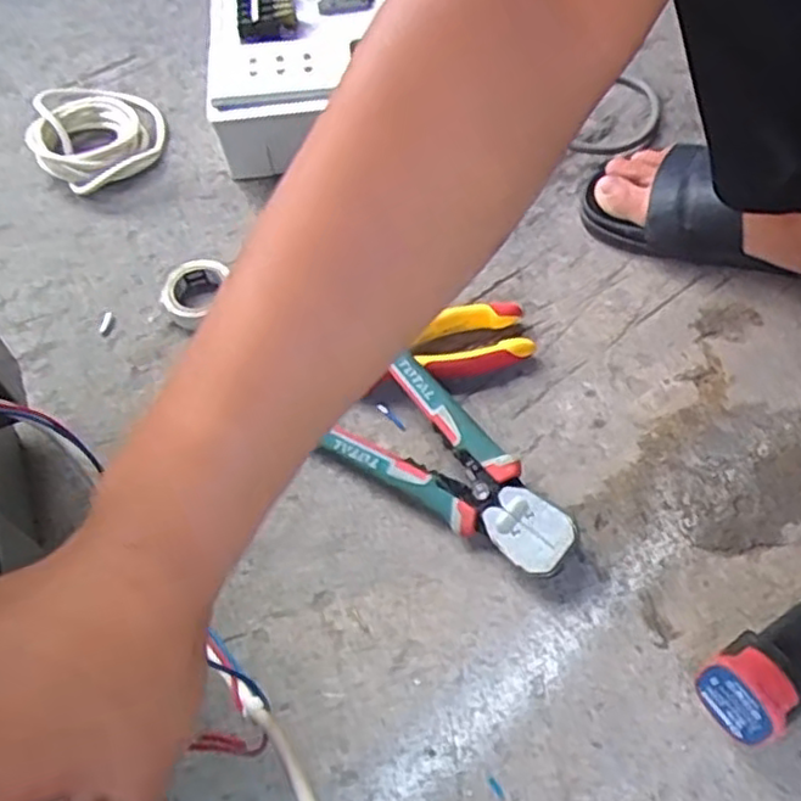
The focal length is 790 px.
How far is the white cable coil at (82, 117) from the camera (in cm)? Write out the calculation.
Edge pixels: (24, 137), (168, 137)
Physical size ~ 12.7 cm
Apparent size = 168 - 24 = 144 px
Distance from the camera = focal length * physical size / apparent size = 790 * 12.7 / 144 = 69.7 cm
